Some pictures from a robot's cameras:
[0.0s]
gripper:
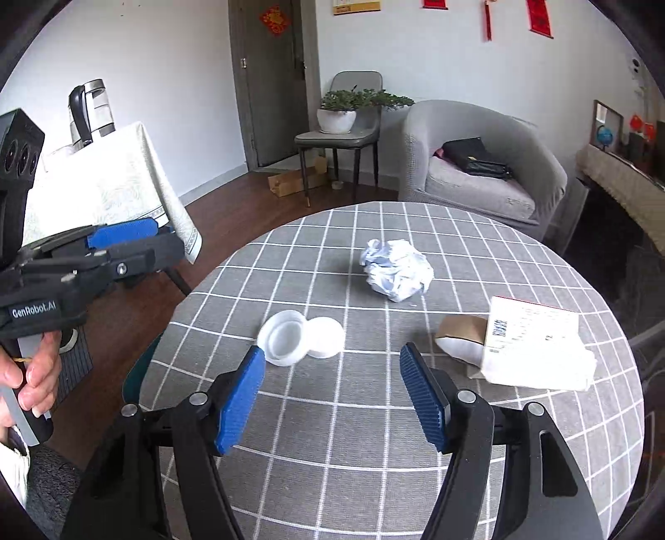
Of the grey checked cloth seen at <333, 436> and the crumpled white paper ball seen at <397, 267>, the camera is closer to the grey checked cloth.
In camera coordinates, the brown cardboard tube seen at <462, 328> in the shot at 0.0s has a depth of 15.0 centimetres.
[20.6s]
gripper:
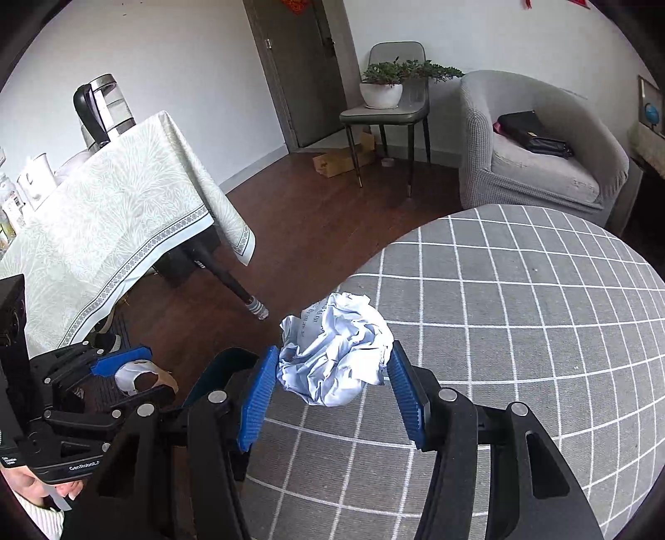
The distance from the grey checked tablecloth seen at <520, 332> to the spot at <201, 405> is 18.8 centimetres.
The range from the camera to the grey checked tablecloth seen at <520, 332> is 14.0 centimetres.
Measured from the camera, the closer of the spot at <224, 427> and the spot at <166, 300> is the spot at <224, 427>.
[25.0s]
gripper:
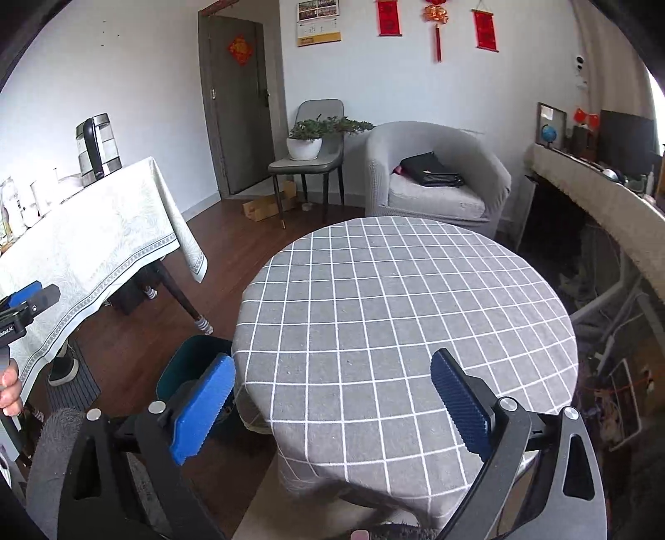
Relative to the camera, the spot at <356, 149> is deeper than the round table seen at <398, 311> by 128.6 centimetres.
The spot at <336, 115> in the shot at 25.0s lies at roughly 142.9 centimetres from the camera.
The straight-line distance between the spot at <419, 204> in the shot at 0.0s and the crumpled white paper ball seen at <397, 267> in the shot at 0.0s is 19.3 centimetres.
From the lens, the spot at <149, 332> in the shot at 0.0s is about 83.4 centimetres away.
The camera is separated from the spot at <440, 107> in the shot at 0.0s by 101.8 centimetres.
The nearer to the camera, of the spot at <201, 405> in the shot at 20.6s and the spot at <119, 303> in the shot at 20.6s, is the spot at <201, 405> in the shot at 20.6s.
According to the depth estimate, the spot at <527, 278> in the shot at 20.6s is 16.6 centimetres from the camera.
